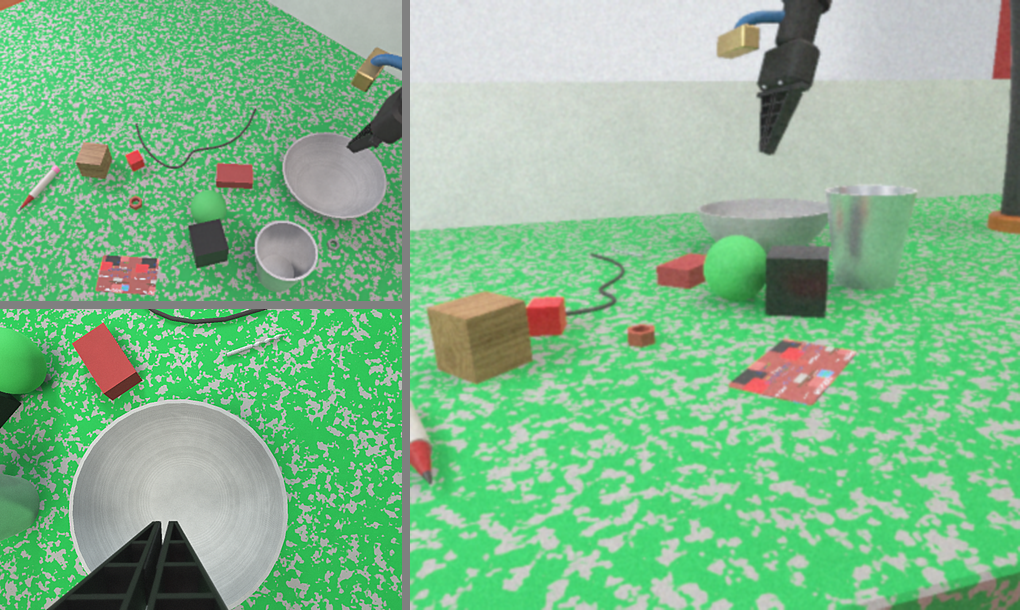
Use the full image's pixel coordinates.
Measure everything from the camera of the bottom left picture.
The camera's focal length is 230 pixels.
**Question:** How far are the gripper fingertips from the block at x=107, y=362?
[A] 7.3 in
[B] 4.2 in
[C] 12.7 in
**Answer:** A

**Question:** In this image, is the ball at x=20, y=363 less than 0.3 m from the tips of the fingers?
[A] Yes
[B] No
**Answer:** A

